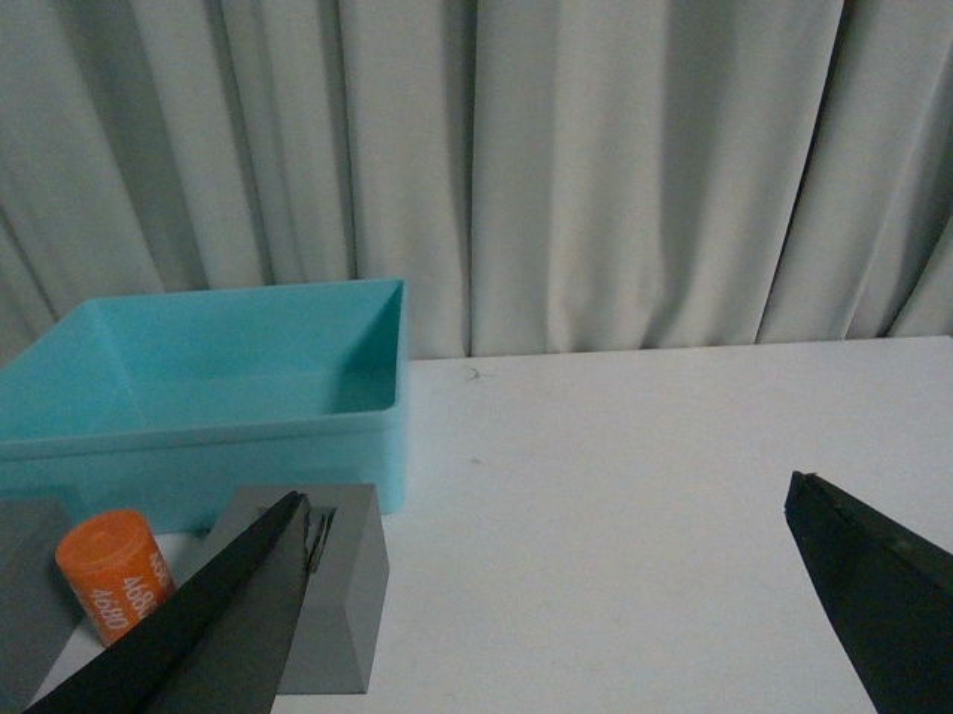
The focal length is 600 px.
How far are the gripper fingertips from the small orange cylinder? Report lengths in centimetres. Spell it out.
Thirty-two centimetres.

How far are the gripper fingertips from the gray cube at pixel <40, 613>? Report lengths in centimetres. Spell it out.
Thirty-nine centimetres.

